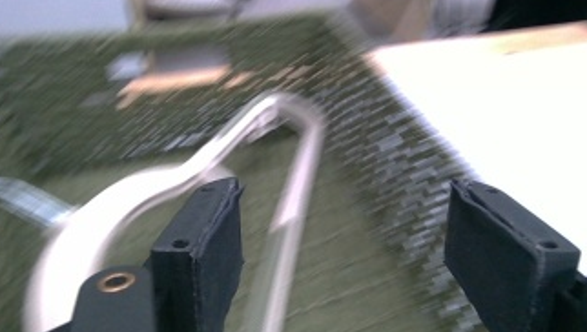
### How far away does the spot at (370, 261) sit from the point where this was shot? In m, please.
0.292

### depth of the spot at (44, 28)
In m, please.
1.216

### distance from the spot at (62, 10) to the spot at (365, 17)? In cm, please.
139.2

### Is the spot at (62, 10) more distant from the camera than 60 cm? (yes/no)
yes

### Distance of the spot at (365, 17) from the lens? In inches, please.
81.2

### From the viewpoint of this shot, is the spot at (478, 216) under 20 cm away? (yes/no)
yes

